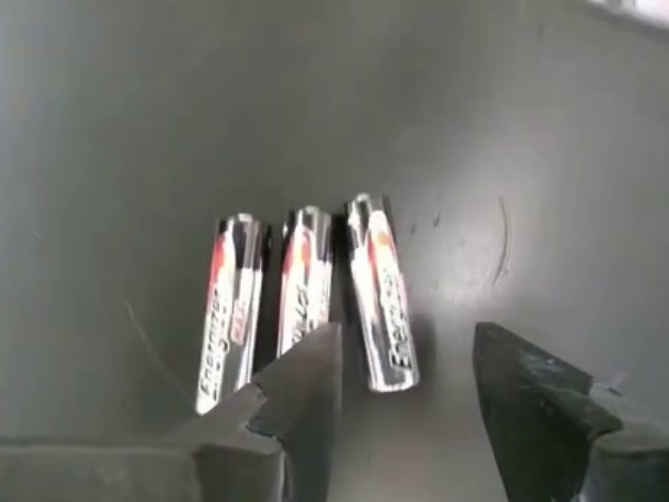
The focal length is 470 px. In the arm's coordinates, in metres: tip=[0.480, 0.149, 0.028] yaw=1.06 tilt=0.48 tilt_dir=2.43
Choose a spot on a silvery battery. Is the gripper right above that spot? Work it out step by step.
Silvery battery: pixel (385, 325)
Where the gripper would land: (391, 340)
Gap right in the image ≈ -0.001 m
Gap up in the image ≈ 0.004 m
Image right, in the arm's axes = (cos(yaw), sin(yaw)) = (cos(1.06), sin(1.06)) = (0.489, 0.872)
Image up, in the arm's axes = (-sin(yaw), cos(yaw)) = (-0.872, 0.489)
Move = gap right × image right + gap up × image up = -0.001 × (0.489, 0.872) + 0.004 × (-0.872, 0.489) = (-0.004, 0.001) m
Goal = tip + move = (0.480, 0.149) + (-0.004, 0.001) = (0.476, 0.150) m
Distance to move = √((-0.004)² + 0.001²) = 0.004 m
Lined up (within 0.02 m)? 0.004 < 0.02, so yes
